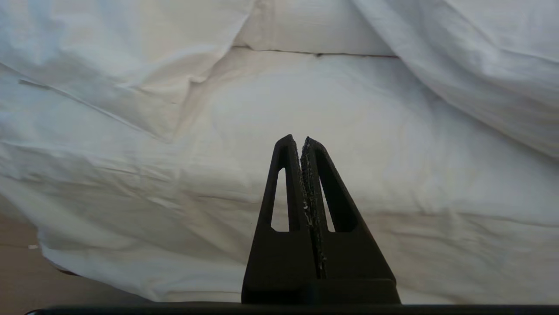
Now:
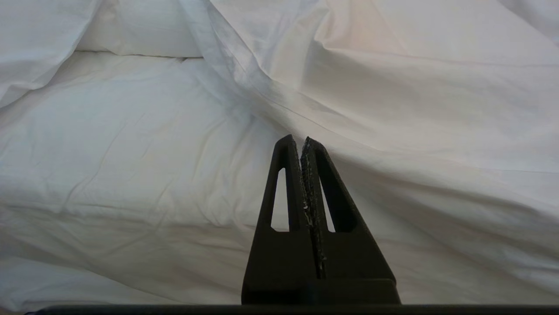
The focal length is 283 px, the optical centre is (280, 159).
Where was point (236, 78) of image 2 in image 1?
[486, 72]
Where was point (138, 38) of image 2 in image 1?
[283, 34]
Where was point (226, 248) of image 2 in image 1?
[420, 237]
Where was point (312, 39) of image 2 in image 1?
out of view
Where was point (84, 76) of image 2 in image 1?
[235, 70]
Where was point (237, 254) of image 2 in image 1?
[427, 243]
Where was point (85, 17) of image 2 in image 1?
[244, 12]
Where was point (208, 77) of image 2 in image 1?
[360, 72]
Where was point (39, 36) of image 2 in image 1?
[204, 31]
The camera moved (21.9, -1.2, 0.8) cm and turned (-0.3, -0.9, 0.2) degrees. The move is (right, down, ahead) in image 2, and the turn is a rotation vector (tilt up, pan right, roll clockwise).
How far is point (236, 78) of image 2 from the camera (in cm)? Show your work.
In image 1: (486, 72)
Lens distortion: small
Corrected for the turn = (486, 72) rotated by (0.3, 0.9, -0.2) degrees = (493, 69)
Parallax in x = 493 - 236 = 257 px
Pixels from centre = 493 - 280 = 213 px
Depth = (focal length * move right - pixels from centre * move ahead) / parallax = (283 * 21.9 - 213 * 0.8) / 257 = (6197.7 - 170.4) / 257 = 6027.3 / 257 = 23.5 cm
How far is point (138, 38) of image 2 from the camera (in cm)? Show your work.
In image 1: (283, 34)
Lens distortion: small
Corrected for the turn = (283, 34) rotated by (0.3, 0.9, -0.2) degrees = (287, 32)
Parallax in x = 287 - 138 = 149 px
Pixels from centre = 287 - 280 = 7 px
Depth = (focal length * move right - pixels from centre * move ahead) / parallax = (283 * 21.9 - 7 * 0.8) / 149 = (6197.7 - 5.6) / 149 = 6192.1 / 149 = 41.6 cm
